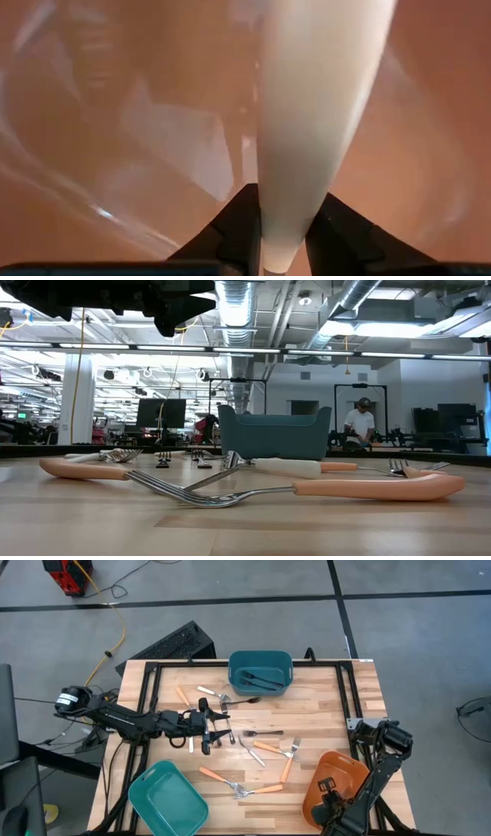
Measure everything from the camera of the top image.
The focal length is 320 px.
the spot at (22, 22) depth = 0.115 meters
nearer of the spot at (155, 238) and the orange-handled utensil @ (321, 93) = the orange-handled utensil @ (321, 93)
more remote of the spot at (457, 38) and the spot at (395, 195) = the spot at (395, 195)
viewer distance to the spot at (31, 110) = 0.130 meters
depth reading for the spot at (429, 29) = 0.150 meters
